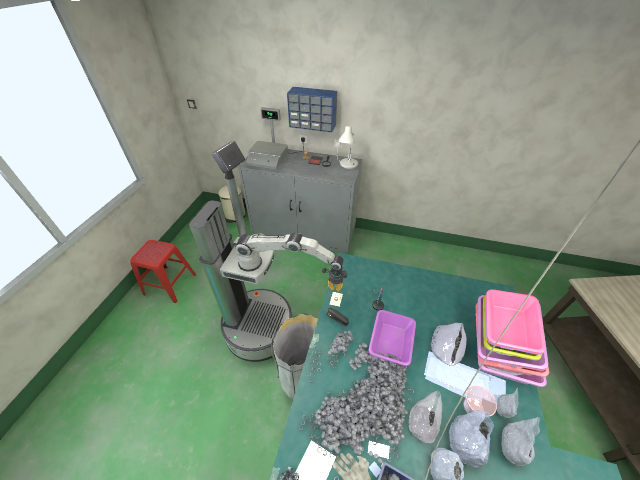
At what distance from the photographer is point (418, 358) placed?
5.655 ft

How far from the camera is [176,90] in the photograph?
300.8 centimetres

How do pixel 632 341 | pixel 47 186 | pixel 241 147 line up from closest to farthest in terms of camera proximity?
pixel 632 341 → pixel 47 186 → pixel 241 147

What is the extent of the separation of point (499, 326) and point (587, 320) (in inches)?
62.51

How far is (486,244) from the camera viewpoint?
3299 millimetres

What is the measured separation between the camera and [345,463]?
4.521 feet

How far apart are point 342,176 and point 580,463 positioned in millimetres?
2308

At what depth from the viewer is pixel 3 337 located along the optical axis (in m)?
1.99

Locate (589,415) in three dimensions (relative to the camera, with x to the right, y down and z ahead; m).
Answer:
(1.929, 1.256, 2.200)

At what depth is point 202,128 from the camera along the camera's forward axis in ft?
10.60

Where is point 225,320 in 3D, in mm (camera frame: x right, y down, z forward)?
(-725, 618, 2358)

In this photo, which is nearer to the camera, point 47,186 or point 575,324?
point 47,186

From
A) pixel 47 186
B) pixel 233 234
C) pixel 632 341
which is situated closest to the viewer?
pixel 632 341

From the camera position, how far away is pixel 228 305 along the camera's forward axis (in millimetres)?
2205

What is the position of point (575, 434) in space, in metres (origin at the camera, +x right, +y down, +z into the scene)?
(1.758, 1.338, 2.115)

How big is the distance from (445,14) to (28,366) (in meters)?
3.81

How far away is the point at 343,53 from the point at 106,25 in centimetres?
177.7

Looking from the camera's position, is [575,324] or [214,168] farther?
[214,168]

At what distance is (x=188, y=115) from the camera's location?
3167 millimetres

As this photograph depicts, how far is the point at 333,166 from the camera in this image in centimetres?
288.3

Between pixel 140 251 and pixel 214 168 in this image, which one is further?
pixel 214 168

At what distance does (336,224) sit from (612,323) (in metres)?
2.12

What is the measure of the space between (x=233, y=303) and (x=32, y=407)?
1623 mm
